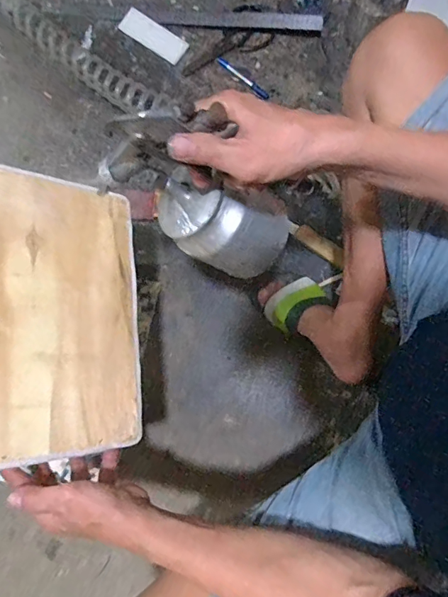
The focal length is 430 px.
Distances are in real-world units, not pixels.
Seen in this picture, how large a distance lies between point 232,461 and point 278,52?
2.592ft

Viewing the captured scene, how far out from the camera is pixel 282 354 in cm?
74.4

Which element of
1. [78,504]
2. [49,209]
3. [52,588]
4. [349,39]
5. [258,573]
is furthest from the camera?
[349,39]

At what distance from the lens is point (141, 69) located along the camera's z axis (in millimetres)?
888

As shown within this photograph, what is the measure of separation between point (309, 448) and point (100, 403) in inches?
15.14

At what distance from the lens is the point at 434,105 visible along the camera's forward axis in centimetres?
43.3

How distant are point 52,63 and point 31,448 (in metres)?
0.780

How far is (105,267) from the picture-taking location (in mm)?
517

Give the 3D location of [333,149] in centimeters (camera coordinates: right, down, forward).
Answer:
(8.3, -11.2, 31.7)

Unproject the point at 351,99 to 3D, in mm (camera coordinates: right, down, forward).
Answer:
(152, -237, 501)

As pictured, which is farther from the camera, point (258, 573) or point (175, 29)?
point (175, 29)

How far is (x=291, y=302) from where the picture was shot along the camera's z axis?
70.8cm

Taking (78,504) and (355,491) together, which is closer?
(78,504)

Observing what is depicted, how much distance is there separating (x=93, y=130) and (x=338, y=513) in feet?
2.583

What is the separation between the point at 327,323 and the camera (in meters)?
0.627

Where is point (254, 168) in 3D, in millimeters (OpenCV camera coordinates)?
(24, -98, 320)

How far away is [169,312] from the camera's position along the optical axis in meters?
0.761

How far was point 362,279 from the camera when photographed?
1.885 ft

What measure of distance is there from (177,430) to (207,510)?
133mm

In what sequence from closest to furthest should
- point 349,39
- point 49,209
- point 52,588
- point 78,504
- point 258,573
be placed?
1. point 258,573
2. point 78,504
3. point 49,209
4. point 52,588
5. point 349,39

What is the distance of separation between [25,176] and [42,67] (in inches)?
21.28

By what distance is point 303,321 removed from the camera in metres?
0.663

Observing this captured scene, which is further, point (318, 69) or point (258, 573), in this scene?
point (318, 69)
